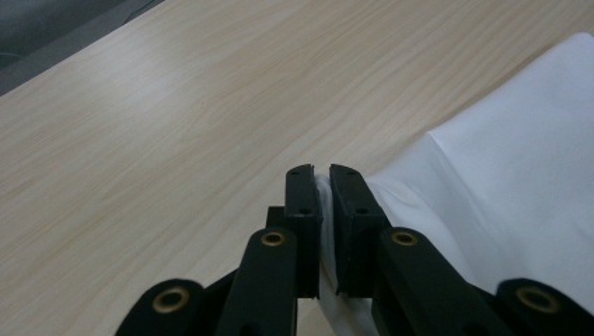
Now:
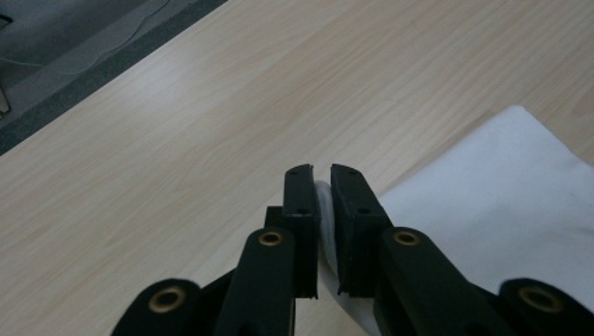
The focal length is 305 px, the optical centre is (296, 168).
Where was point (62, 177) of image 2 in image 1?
[49, 132]
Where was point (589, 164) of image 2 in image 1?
out of view
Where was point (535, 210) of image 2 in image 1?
[573, 152]
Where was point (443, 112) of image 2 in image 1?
[466, 63]
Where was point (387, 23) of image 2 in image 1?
out of view
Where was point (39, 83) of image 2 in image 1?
[16, 75]
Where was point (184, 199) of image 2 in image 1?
[190, 151]
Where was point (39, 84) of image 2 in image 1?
[16, 77]
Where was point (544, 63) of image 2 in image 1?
[565, 16]
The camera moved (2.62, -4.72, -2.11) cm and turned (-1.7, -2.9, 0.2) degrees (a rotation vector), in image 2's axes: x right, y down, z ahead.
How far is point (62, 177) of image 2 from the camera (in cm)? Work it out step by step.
Same point in image 1: (49, 132)
Lens distortion: small
With the camera's turn undone = (49, 132) rotated by (1.7, 2.9, -0.2) degrees = (73, 125)
Disparity in y = 125 − 177 = -52 px
Pixels from centre = 125 − 168 = -43 px
Depth = (focal length × move down − pixels from centre × move ahead) / disparity = (305 × (-4.72) − (-43) × (-2.11)) / (-52) = (-1439.6 − 90.73) / (-52) = -1530.33 / (-52) = 29.4 cm
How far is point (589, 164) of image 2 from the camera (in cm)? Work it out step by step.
Same point in image 1: out of view, so can't triangulate
Depth ≈ 22.1 cm
